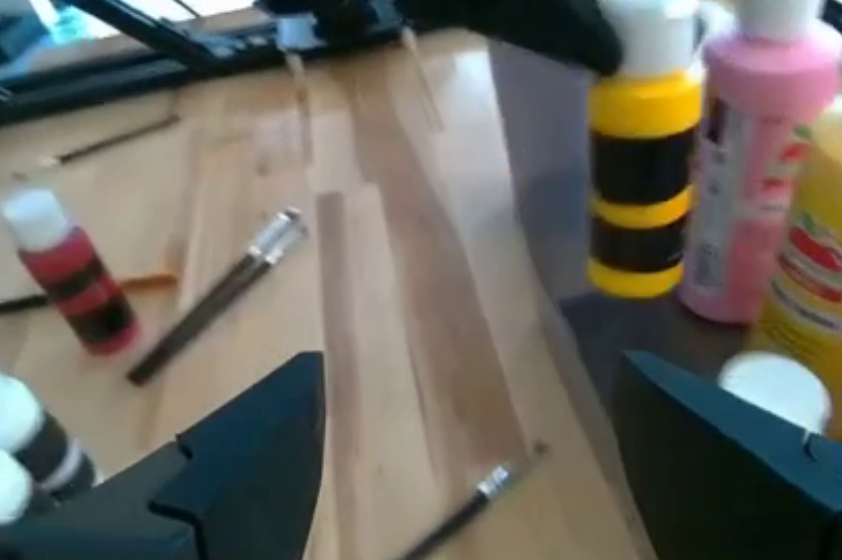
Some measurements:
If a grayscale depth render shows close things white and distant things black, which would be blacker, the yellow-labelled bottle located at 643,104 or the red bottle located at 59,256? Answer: The red bottle
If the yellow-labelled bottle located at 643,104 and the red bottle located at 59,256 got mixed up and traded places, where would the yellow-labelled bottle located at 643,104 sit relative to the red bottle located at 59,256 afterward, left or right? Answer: Left
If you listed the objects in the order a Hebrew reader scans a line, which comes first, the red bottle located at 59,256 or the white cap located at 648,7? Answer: The white cap
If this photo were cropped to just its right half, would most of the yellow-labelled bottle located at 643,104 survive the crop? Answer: Yes
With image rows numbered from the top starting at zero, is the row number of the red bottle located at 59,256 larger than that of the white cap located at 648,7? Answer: Yes
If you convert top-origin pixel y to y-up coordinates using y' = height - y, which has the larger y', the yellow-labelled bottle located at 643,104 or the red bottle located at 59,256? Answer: The yellow-labelled bottle
